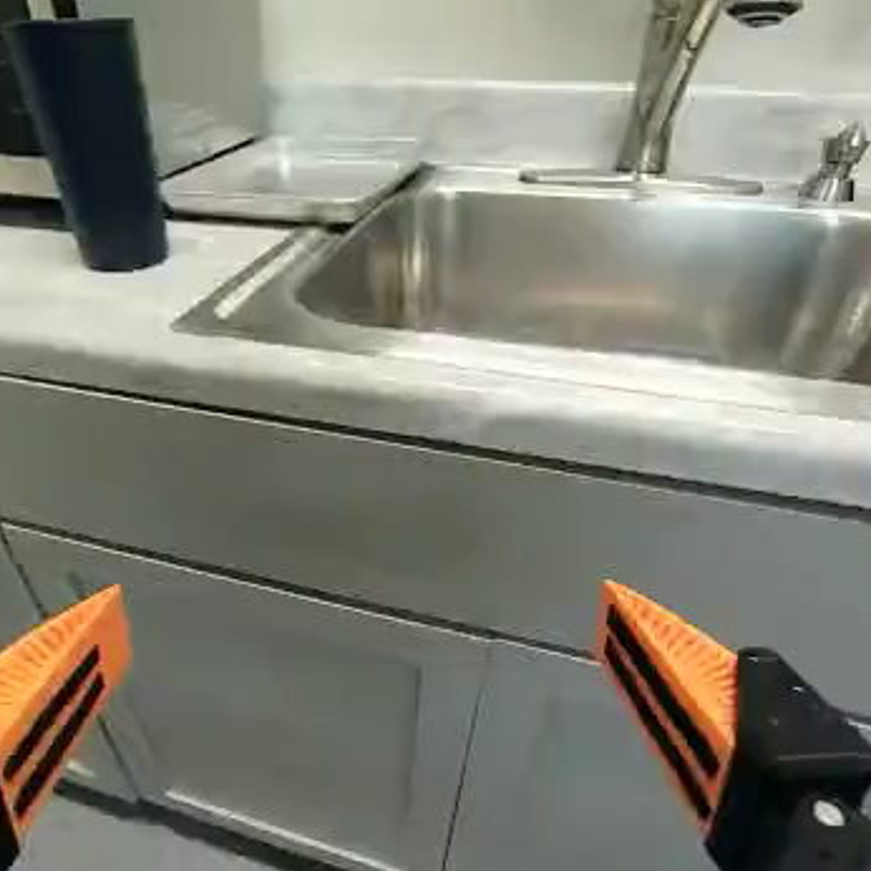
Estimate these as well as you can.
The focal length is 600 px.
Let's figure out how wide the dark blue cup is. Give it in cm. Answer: 8.1 cm
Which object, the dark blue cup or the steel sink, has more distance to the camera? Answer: The steel sink
